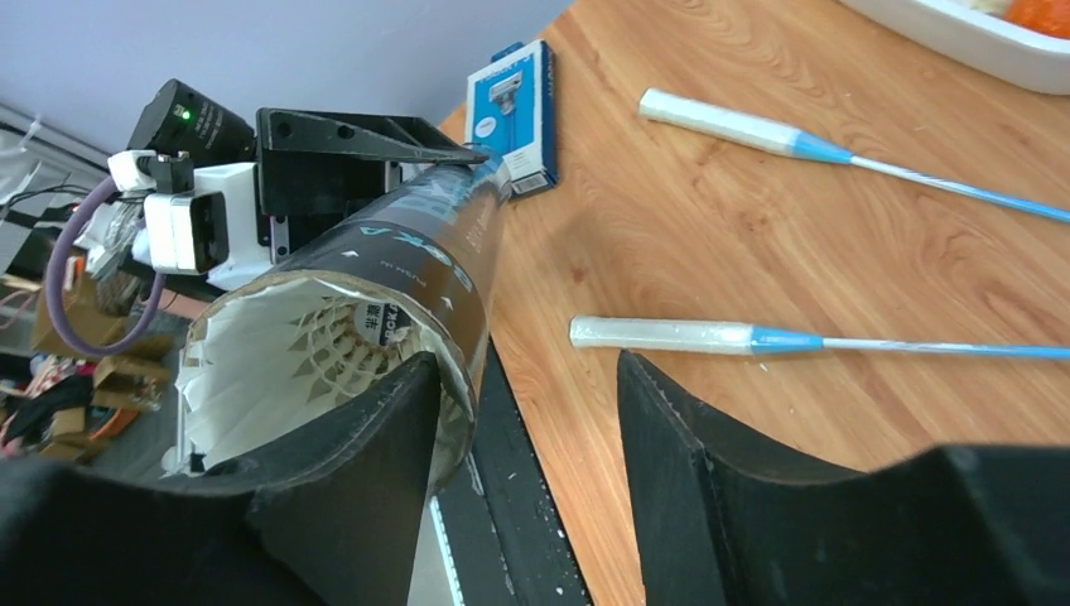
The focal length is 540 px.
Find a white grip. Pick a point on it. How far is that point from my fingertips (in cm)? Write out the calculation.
Where the fingertips would meet: at (507, 365), depth ≈ 14.9 cm
White grip: at (630, 333), depth ≈ 46.7 cm
Ahead = object depth − fingertip depth = 46.7 − 14.9 = 31.8 cm
Right of the fingertips ≈ 9.3 cm
Down from the fingertips ≈ 1.1 cm
Distance = √(ahead² + right² + down²) = √(31.8² + 9.3² + 1.1²) = 33.2 cm
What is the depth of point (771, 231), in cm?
45.2
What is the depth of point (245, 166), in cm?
31.4
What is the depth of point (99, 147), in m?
0.681
